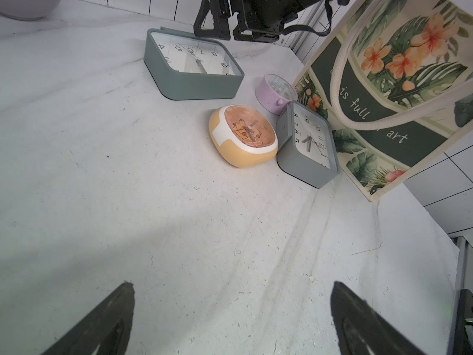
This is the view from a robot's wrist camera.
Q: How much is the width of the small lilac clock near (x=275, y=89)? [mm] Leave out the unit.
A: 66
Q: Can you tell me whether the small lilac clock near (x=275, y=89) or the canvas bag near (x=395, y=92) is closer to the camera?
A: canvas bag
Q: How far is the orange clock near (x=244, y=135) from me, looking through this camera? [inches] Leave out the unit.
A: 10.6
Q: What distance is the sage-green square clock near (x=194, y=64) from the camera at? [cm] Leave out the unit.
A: 31.6
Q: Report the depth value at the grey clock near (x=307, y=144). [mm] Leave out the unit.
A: 328
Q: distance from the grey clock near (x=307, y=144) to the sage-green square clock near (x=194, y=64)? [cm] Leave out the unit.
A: 21.7
